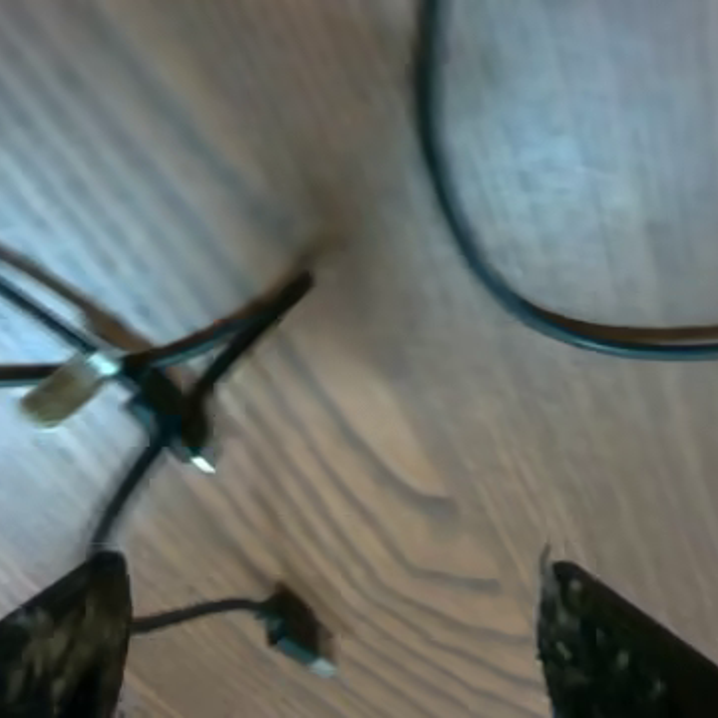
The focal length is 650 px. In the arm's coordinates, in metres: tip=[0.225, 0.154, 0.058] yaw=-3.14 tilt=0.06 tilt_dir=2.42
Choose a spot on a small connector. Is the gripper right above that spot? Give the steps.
Small connector: pixel (298, 637)
Going straight down, the gripper lands at: (326, 363)
Gap right in the image: about -0.009 m
Gap up in the image: about -0.100 m
Image right, in the arm's axes = (cos(yaw), sin(yaw)) = (cos(-3.14), sin(-3.14)) = (-1.000, -0.002)
Image up, in the arm's axes = (-sin(yaw), cos(yaw)) = (0.002, -1.000)
Move = gap right * image right + gap up * image up = -0.009 * (-1.000, -0.002) + (-0.100) * (0.002, -1.000) = (0.009, 0.100) m
New position = tip + move = (0.225, 0.154) + (0.009, 0.100) = (0.234, 0.254) m
Length of the move = sqrt(0.009^2 + 0.100^2) = 0.100 m
Lined up (within 0.02 m)? 0.100 >= 0.02, so no
